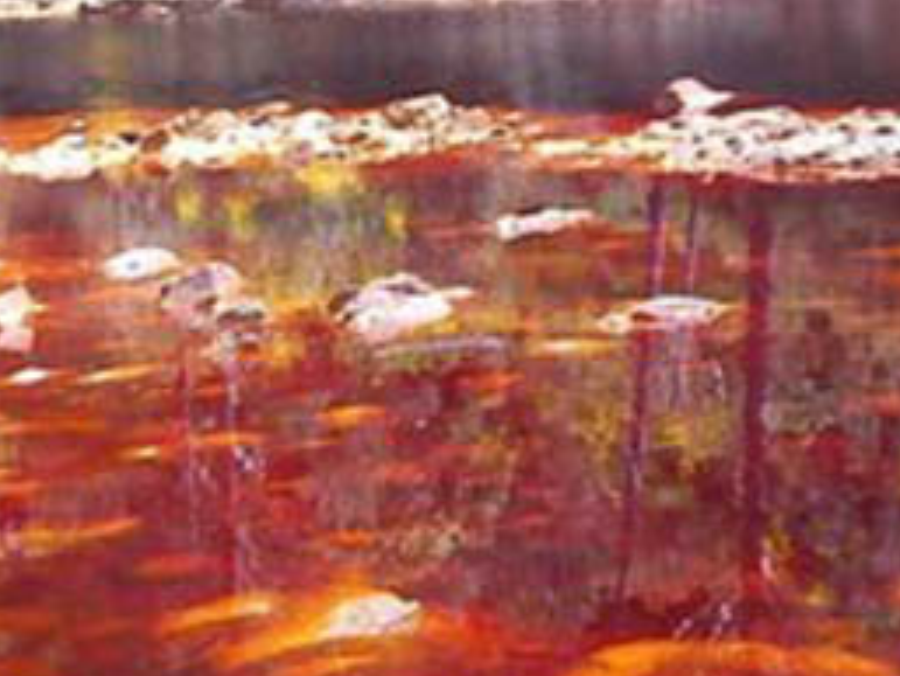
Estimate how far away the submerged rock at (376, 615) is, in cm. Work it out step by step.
Edges: (316, 623), (423, 610)
True size: about 30.1 cm
Apparent size = sqrt((423 - 316)^2 + (623 - 610)^2) = 108 px
Focal length: about 2150 px
Distance from the camera = focal length * true size / apparent size = 2150 * 30.1 / 108 = 599.2 cm
